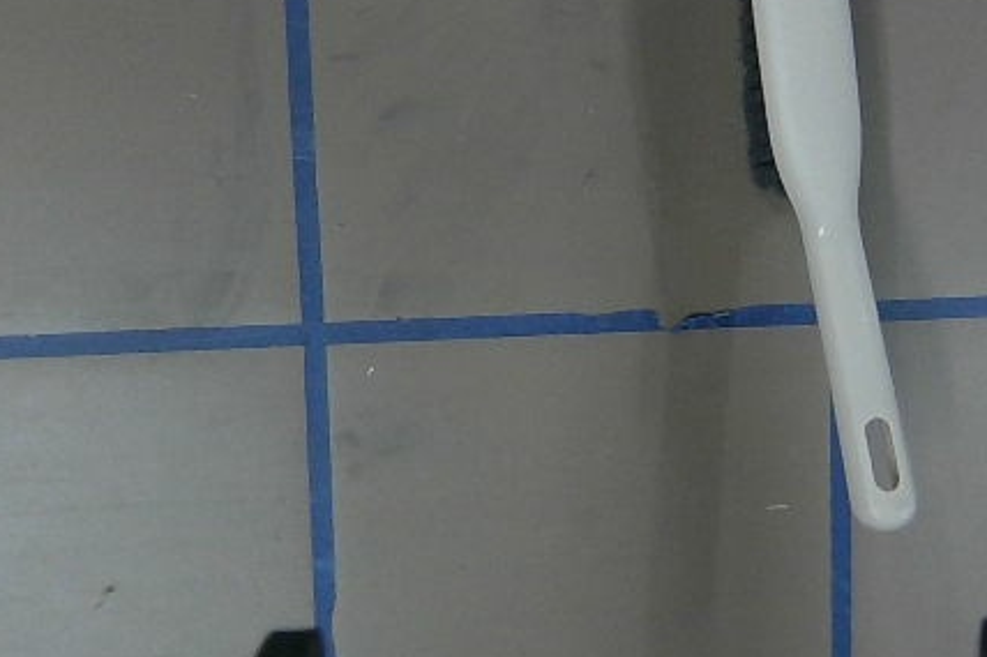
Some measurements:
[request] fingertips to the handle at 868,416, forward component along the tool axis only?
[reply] about 25.3 centimeters
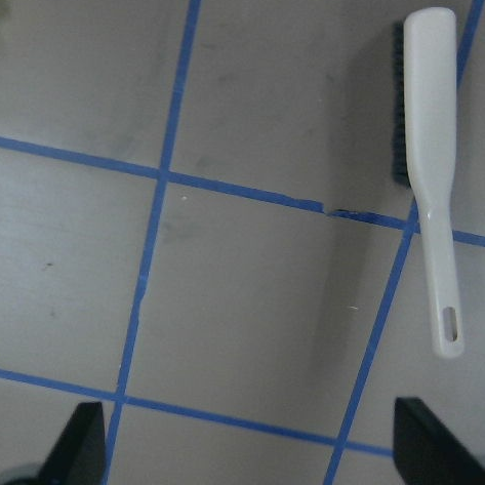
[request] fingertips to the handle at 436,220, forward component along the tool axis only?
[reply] about 23.2 centimeters
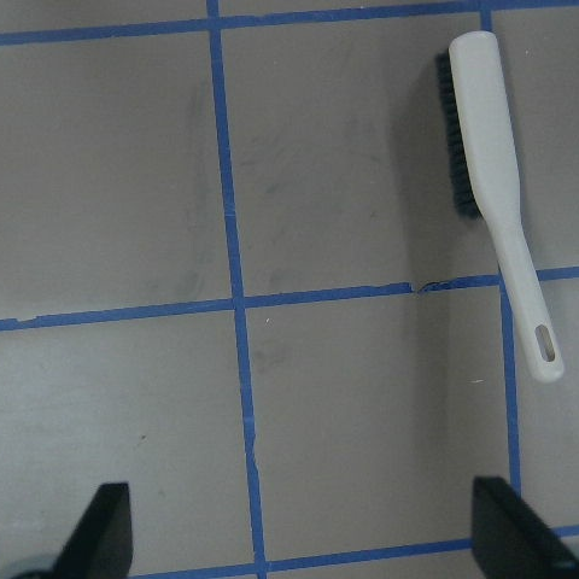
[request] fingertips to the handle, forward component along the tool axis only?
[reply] about 26.3 centimeters
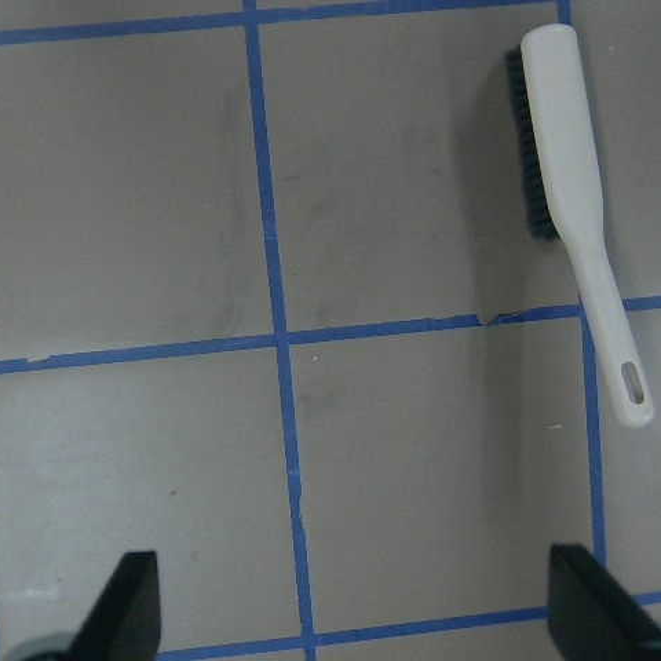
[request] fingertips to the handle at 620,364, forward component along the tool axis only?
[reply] about 25.9 centimeters
